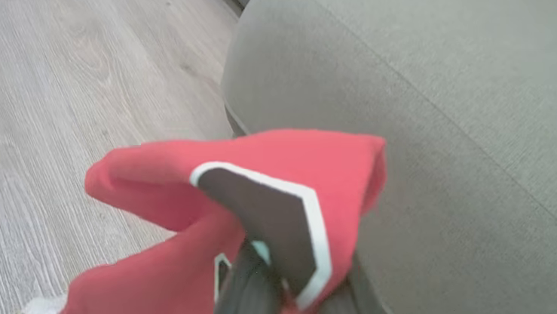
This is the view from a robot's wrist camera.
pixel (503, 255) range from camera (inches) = 12.8
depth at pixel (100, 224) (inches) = 21.0
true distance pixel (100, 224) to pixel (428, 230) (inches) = 17.0
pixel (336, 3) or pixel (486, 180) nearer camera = pixel (486, 180)
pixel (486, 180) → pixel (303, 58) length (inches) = 9.3
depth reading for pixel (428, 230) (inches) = 14.3
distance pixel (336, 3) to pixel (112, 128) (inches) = 16.9
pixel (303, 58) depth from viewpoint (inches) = 16.9
